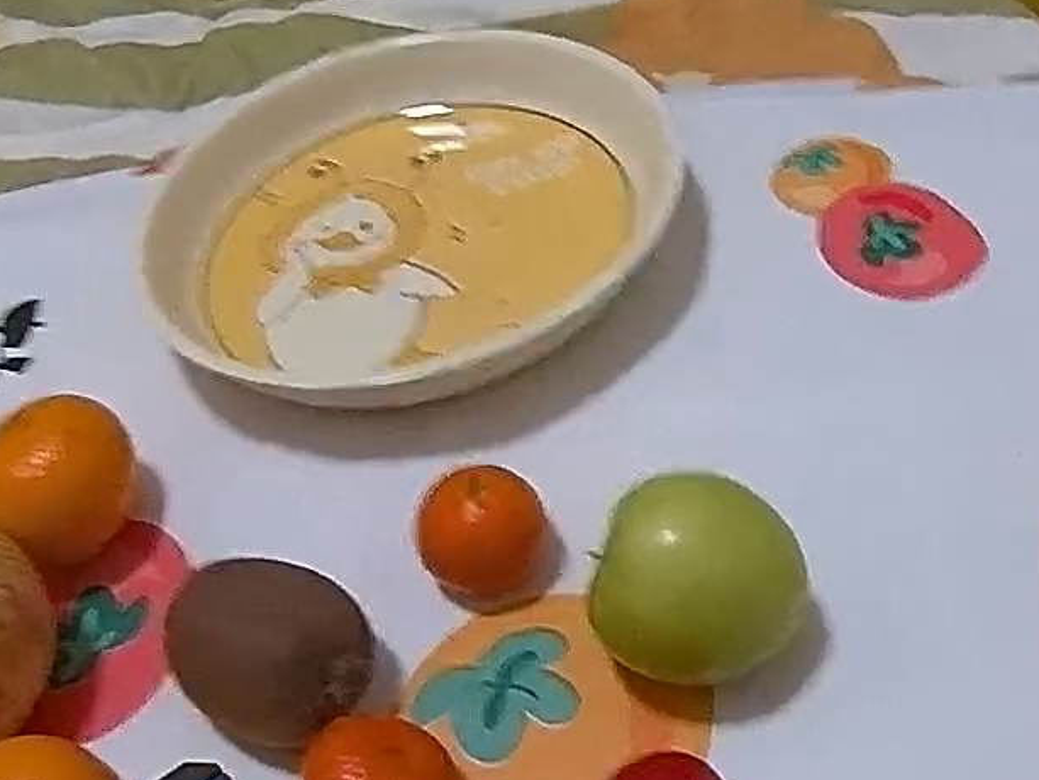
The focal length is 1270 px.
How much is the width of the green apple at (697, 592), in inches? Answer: Roughly 2.1 in
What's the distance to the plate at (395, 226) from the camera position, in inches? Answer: Roughly 18.2 in
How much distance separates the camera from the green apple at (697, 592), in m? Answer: Roughly 0.307 m
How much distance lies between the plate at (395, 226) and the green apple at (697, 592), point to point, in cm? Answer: Roughly 22.4 cm
